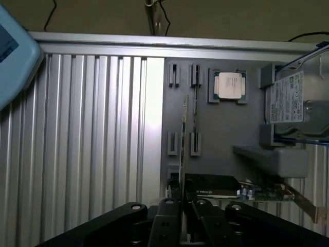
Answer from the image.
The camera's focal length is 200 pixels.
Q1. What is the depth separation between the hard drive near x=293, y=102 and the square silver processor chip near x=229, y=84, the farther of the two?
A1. The square silver processor chip near x=229, y=84 sits 6.6 centimeters further back.

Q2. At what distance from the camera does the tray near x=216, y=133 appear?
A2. About 33.2 centimeters.

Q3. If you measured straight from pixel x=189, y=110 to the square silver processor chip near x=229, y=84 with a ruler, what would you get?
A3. Just about 7.5 centimeters.

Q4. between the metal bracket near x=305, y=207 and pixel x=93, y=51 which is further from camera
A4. It would be pixel x=93, y=51.

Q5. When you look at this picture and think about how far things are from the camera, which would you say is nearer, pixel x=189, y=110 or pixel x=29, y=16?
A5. Pixel x=189, y=110 is closest.

